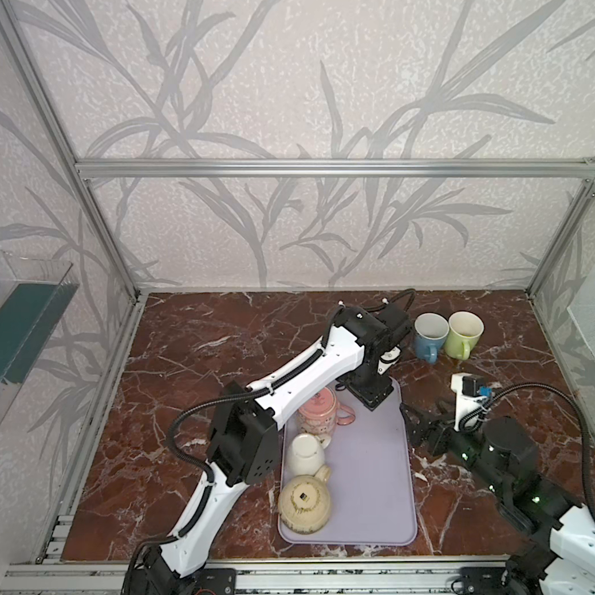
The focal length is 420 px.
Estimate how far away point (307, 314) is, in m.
1.19
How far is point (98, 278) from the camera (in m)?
1.12
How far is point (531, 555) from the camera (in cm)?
67.1
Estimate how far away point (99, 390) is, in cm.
108.5
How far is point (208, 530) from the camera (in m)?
0.62
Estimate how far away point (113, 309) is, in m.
1.20
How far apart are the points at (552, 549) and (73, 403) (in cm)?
100.5
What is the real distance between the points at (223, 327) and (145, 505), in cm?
48.3
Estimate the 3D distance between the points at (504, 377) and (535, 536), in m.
0.52
